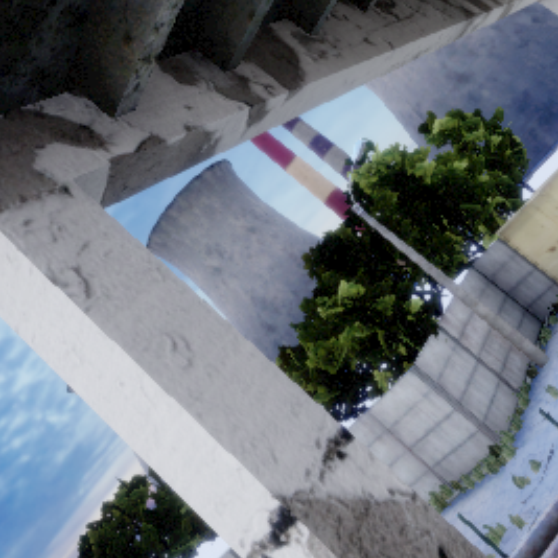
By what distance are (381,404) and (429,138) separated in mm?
24257

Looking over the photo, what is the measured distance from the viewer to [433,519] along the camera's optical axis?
2133 mm

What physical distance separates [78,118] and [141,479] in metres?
42.3

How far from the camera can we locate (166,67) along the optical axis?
319 centimetres

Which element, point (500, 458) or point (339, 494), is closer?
point (339, 494)

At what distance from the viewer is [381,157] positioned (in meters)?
34.3

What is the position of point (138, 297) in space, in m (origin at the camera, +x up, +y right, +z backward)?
(-0.05, -0.45, -2.11)

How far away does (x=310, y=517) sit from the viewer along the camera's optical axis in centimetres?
191

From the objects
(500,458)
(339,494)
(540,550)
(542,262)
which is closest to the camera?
(339,494)

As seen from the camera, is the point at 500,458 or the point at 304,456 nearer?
the point at 304,456

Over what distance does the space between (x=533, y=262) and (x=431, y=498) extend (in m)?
10.7

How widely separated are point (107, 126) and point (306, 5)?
92.1 inches

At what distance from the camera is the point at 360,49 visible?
4.78 m

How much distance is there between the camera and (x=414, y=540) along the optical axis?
2045 mm

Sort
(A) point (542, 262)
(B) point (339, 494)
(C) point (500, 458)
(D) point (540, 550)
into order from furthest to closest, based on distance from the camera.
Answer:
(A) point (542, 262) > (C) point (500, 458) > (D) point (540, 550) > (B) point (339, 494)

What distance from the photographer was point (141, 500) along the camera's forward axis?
4136cm

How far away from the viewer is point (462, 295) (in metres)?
25.6

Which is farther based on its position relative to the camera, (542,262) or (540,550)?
(542,262)

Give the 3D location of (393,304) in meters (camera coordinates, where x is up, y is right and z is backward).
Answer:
(-0.77, 4.35, -26.35)

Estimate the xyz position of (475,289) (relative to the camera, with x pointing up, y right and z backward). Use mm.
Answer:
(-220, 8121, -28665)

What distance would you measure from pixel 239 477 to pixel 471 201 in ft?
105

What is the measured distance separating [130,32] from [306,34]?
7.40 ft

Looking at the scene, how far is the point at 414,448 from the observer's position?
24439 mm
